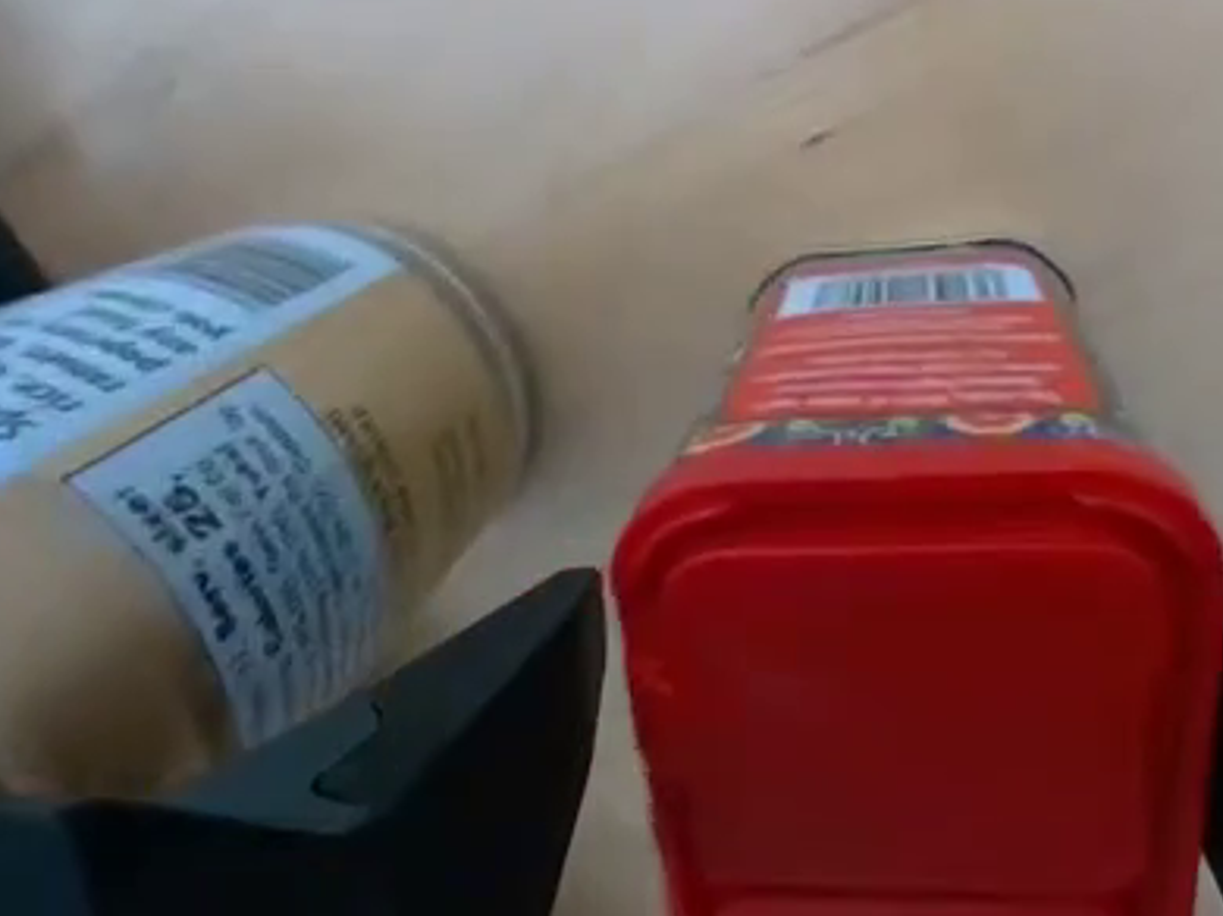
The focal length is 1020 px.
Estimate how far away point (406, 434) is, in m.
0.12
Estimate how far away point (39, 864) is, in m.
0.04
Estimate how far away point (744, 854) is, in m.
0.09
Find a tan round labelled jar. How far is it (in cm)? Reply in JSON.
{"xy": [114, 500], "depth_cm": 8.9}
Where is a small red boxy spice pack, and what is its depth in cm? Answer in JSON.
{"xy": [923, 569], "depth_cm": 7.5}
